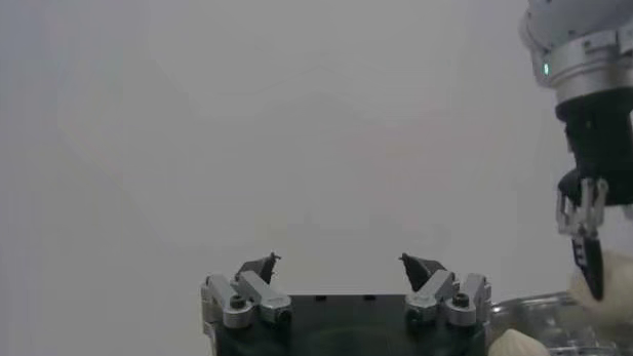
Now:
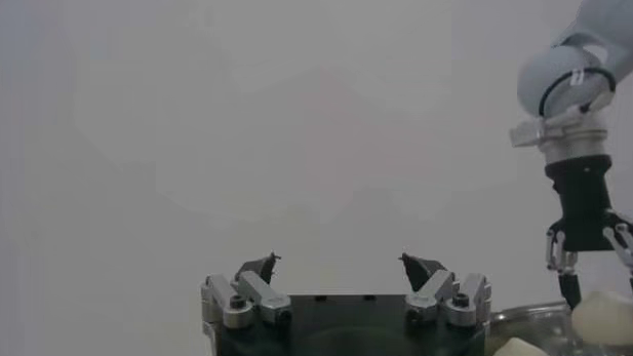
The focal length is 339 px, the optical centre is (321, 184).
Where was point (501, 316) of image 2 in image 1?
[496, 308]
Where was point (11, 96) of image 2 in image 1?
[7, 102]
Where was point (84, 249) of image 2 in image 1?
[85, 253]
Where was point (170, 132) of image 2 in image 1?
[168, 135]
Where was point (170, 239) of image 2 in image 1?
[170, 241]
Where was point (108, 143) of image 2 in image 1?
[105, 146]
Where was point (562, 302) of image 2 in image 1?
[557, 291]
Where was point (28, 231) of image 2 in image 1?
[28, 236]
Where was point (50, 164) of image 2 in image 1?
[49, 169]
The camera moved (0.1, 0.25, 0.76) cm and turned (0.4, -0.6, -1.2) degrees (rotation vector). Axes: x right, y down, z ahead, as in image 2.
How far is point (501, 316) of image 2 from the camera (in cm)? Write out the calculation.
Match in image 1: (496, 308)
Lens distortion: small
Without the rotation = (496, 308) rotated by (-0.4, 0.6, 1.2) degrees = (498, 315)
Shift in x = 498 - 501 = -3 px, too small to triangulate
Depth by eye: about 48.0 cm
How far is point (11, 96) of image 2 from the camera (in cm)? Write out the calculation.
Match in image 1: (7, 102)
Lens distortion: small
Without the rotation = (7, 102) rotated by (-0.4, 0.6, 1.2) degrees = (16, 99)
Shift in x = 16 - 11 = 5 px, too small to triangulate
Depth by eye: about 59.1 cm
